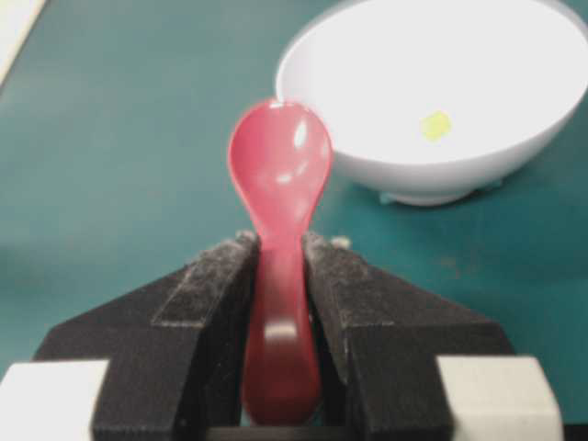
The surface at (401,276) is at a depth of 292 mm.
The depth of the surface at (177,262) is 324 mm.
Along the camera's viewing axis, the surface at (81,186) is 386 mm out.
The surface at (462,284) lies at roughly 282 mm from the camera.
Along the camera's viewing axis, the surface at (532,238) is 294 mm out.
